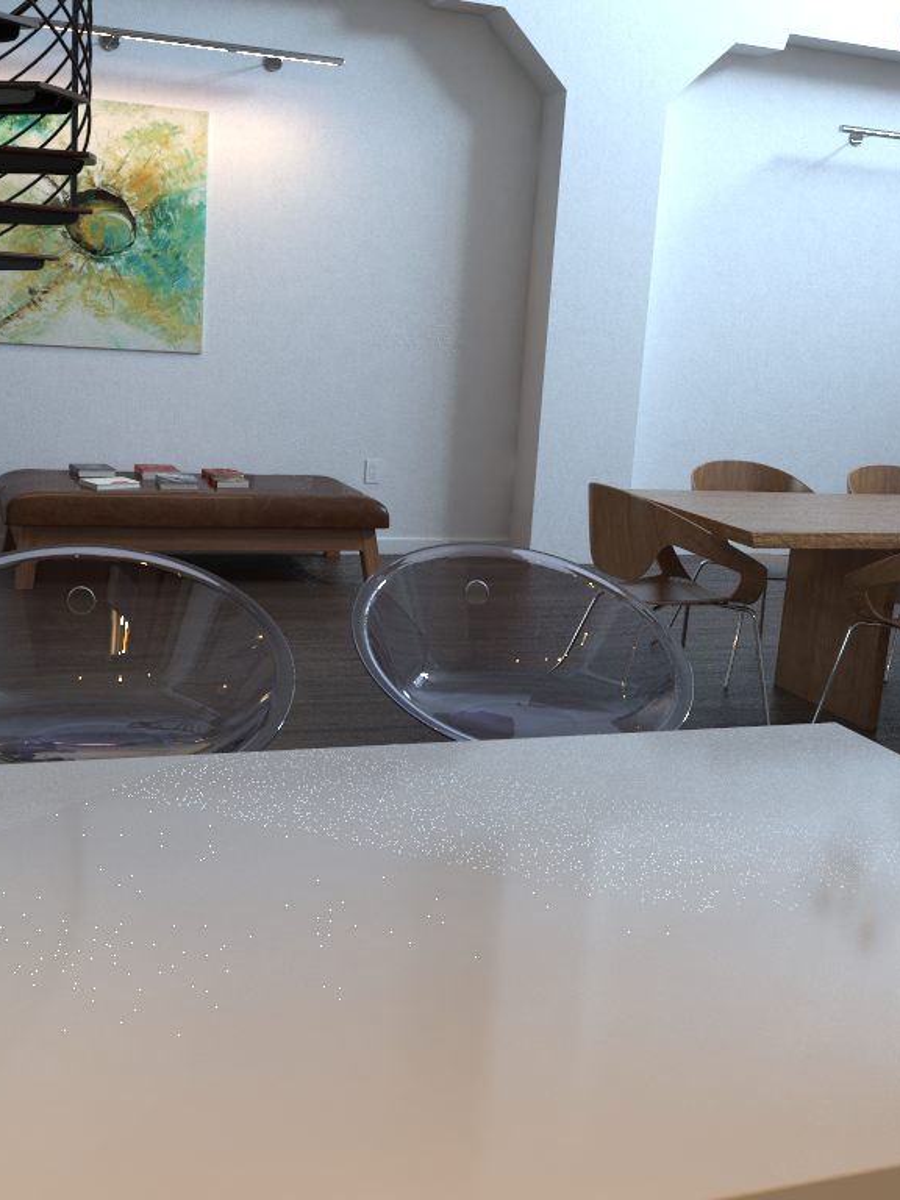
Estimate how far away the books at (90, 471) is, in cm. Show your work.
Opposite edges: (68, 470), (117, 470)
Actual size ≈ 24.5 cm
Size in the image = 117 - 68 = 49 px
Focal length ≈ 1390 px
Depth = focal length * actual size / size in the image = 1390 * 24.5 / 49 = 695.0 cm
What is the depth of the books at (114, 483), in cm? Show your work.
Opposite edges: (81, 484), (139, 482)
Actual size ≈ 27.5 cm
Size in the image = sqrt((139 - 81)^2 + (484 - 482)^2) = 58 px
Depth = focal length * actual size / size in the image = 1390 * 27.5 / 58 = 659.1 cm
